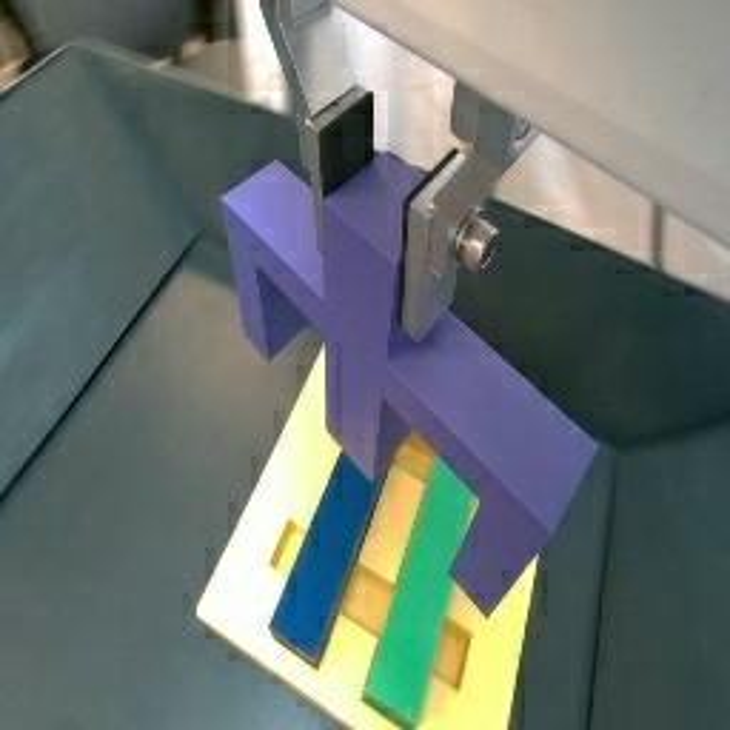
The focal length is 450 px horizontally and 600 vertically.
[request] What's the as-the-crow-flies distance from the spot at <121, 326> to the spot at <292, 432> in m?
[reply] 0.249 metres
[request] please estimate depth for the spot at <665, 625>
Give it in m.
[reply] 0.344 metres
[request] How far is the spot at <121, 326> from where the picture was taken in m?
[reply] 0.508 metres
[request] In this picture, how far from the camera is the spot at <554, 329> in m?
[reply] 0.431 metres
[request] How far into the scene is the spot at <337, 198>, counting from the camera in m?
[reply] 0.140 metres
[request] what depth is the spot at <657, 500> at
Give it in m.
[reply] 0.399 metres
